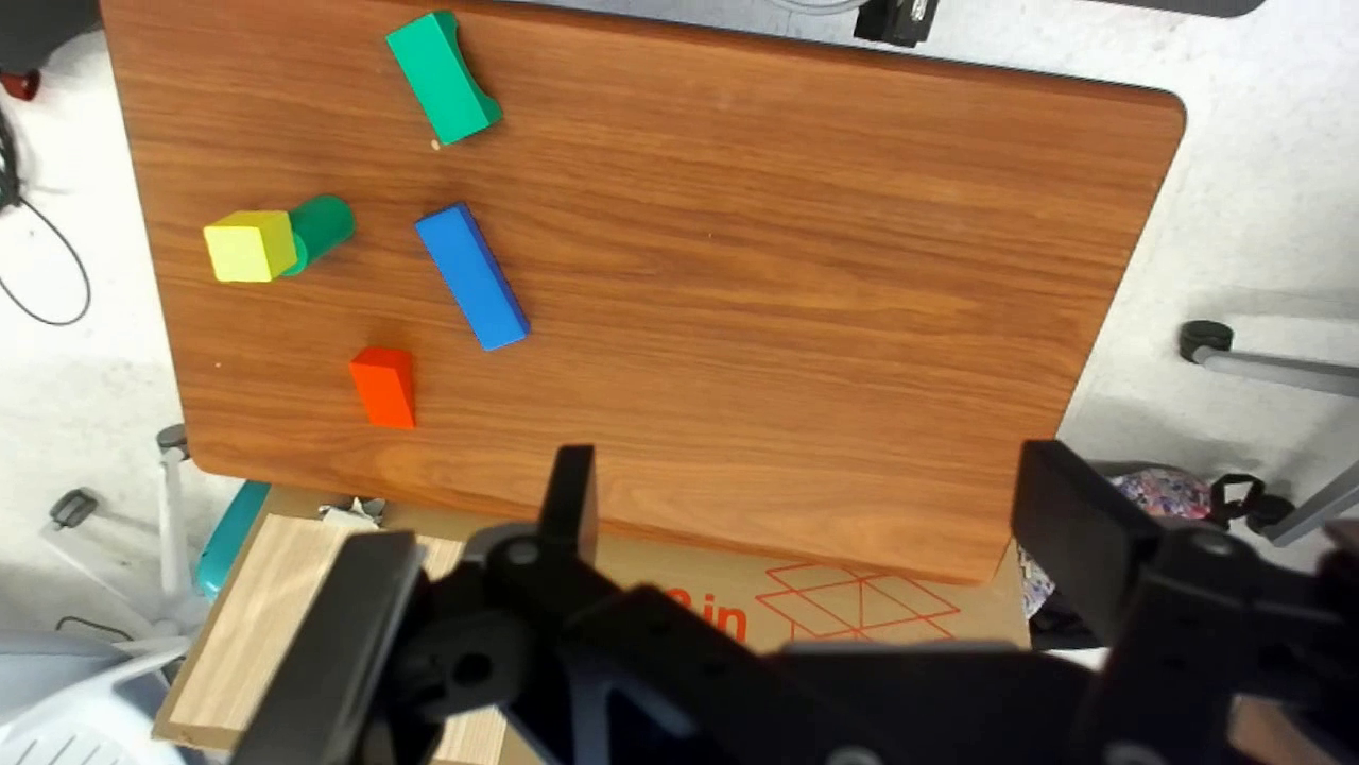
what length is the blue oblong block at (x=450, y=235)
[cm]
8.9 cm
